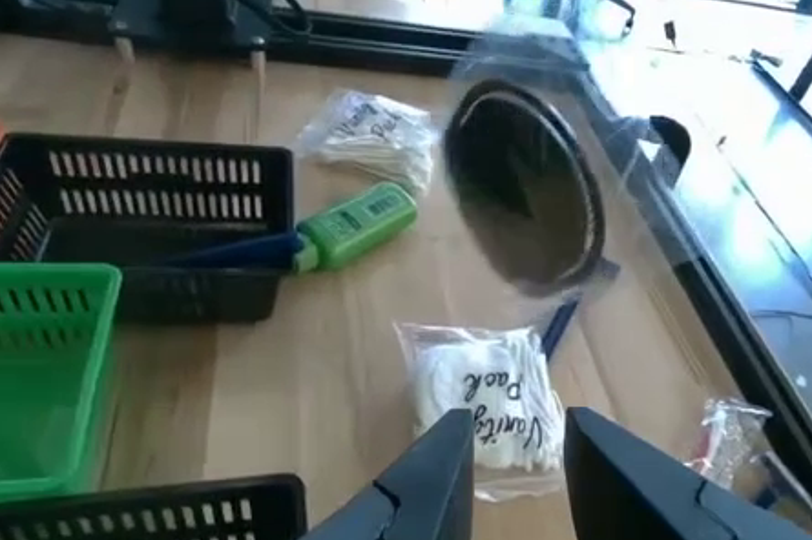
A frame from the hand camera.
If the white pack were stacked directly on top of the green tube, which way would the white pack have to shift sideways in the image: left or right? left
For the green tube to have a larger x coordinate than the white pack, which way must the x-axis increase across the image: left or right? left
If a horizontal line sweeps down the photo from its top edge, which would it touch first, the white pack or the green tube? the green tube
